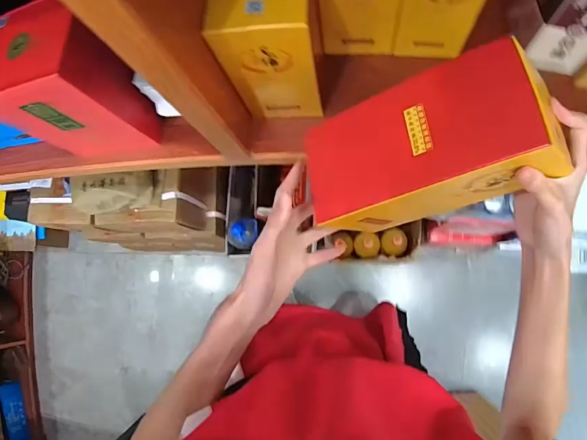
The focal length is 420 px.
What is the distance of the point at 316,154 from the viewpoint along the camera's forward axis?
41.4 centimetres

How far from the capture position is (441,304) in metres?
1.564

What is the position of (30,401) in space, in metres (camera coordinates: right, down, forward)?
(-1.245, 0.815, 1.549)

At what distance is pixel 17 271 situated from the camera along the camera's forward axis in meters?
1.568

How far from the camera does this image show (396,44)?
541mm

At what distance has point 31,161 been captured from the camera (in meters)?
0.660

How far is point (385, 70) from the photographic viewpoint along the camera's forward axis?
0.586 m

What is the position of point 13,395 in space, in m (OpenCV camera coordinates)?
(-1.303, 0.770, 1.493)

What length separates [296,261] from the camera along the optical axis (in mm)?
473

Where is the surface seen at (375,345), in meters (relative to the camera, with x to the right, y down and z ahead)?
(0.113, 0.174, 0.560)

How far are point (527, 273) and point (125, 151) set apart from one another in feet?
1.795

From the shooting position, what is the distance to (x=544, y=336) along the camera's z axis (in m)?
0.372

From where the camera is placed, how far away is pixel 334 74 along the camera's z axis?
0.582m
